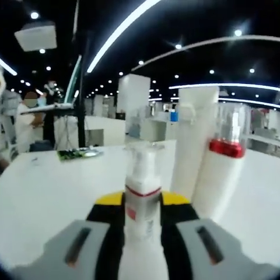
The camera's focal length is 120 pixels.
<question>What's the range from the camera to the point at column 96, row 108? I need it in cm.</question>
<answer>It's roughly 505.5 cm from the lens.</answer>
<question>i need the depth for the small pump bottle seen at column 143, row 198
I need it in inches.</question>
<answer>Maybe 3.8 in.</answer>
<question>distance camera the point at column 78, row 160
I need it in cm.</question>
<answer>That's 34.0 cm.</answer>
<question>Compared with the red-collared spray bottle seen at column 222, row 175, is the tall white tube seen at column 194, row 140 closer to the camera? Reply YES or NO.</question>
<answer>NO</answer>
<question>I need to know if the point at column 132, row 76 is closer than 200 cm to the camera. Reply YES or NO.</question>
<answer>NO</answer>
